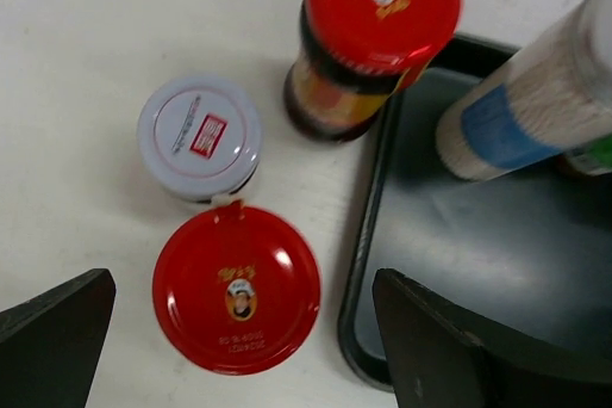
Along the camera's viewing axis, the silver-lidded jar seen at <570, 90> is 197 mm out.
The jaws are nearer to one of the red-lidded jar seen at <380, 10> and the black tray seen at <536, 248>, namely the red-lidded jar.
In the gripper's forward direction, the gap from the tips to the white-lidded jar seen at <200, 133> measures 97 mm.
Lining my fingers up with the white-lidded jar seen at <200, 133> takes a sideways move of 23 mm to the left.
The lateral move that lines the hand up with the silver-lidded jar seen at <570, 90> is 139 mm to the right.
